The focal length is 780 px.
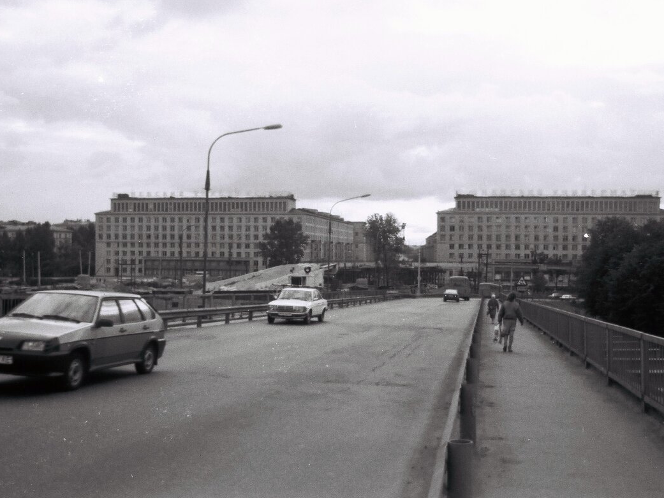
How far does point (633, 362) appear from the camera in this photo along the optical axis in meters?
11.1

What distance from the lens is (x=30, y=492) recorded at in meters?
5.72

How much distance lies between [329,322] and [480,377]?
18215mm

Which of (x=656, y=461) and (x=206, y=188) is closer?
(x=656, y=461)

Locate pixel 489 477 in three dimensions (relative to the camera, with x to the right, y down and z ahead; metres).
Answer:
(1.38, 2.01, 6.80)

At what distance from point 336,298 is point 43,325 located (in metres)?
54.2

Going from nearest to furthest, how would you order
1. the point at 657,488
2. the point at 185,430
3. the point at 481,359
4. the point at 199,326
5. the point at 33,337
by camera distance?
1. the point at 657,488
2. the point at 185,430
3. the point at 33,337
4. the point at 481,359
5. the point at 199,326

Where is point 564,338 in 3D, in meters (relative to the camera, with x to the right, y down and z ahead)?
(6.14, 2.36, 20.40)

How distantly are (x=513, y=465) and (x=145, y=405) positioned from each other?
4838 millimetres

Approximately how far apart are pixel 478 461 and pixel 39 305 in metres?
7.27

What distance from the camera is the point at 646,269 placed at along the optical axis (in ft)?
95.2

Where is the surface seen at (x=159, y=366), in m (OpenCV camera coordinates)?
(-3.22, 2.20, 14.53)

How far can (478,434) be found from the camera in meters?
8.87

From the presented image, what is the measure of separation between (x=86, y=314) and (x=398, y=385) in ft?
16.8

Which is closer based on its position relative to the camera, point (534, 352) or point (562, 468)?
point (562, 468)

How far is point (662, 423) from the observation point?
9416 mm

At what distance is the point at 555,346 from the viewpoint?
22.7 m

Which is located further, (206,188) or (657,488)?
(206,188)

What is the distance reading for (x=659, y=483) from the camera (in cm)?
661

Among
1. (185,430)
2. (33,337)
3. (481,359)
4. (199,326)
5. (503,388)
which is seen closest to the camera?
(185,430)

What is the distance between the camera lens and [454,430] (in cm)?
726

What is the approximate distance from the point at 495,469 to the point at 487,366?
1005 cm

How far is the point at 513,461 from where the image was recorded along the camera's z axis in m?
7.43
